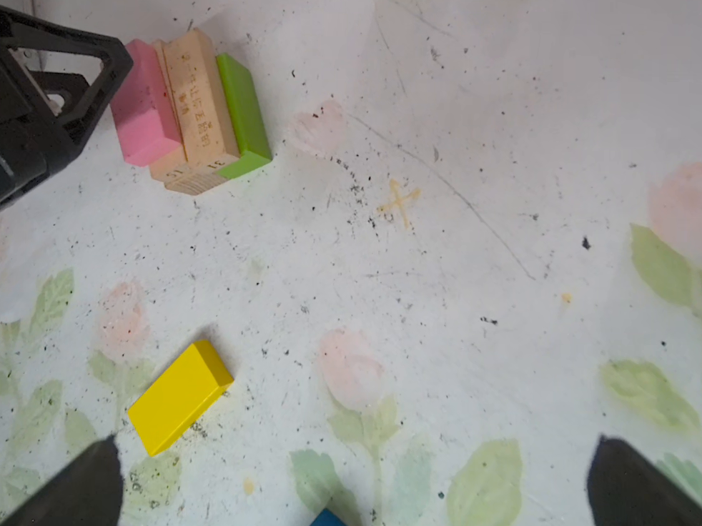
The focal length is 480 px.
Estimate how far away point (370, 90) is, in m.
0.282
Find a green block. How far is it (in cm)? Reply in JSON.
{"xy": [241, 111], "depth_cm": 27.9}
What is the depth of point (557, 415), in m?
0.229
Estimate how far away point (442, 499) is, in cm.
24.0
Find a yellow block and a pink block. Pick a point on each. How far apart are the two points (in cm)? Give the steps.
Yellow block: at (179, 399), depth ~ 27.7 cm
Pink block: at (145, 106), depth ~ 25.8 cm
Offset across the image ~ 15.5 cm
Depth offset = 27.7 - 25.8 = 1.9 cm
Straight-line distance = sqrt(offset across the image**2 + depth offset**2) = sqrt(15.5**2 + 1.9**2) = 15.6 cm
